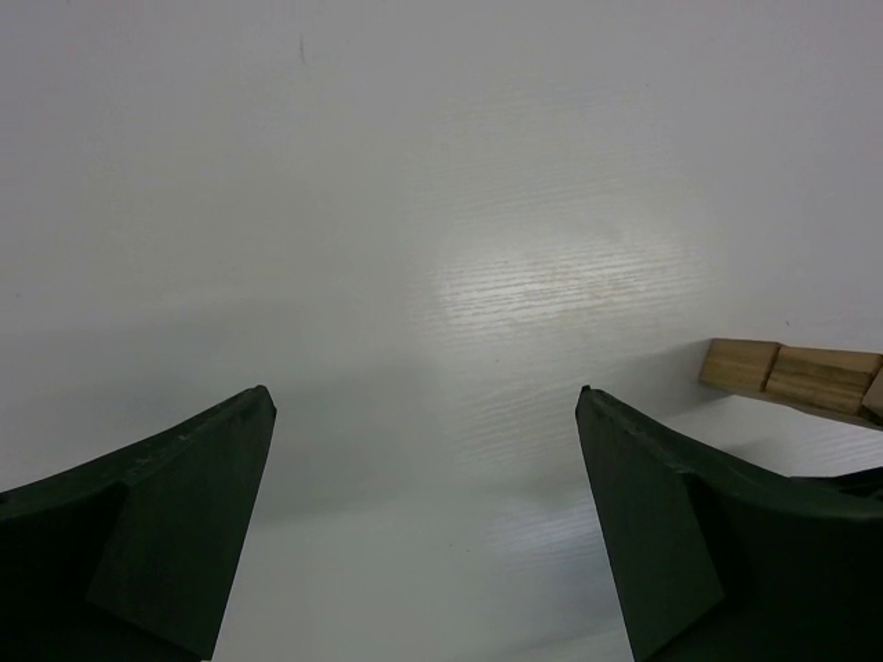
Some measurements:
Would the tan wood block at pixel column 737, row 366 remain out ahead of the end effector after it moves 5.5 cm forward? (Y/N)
Y
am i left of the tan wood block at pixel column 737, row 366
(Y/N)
Y
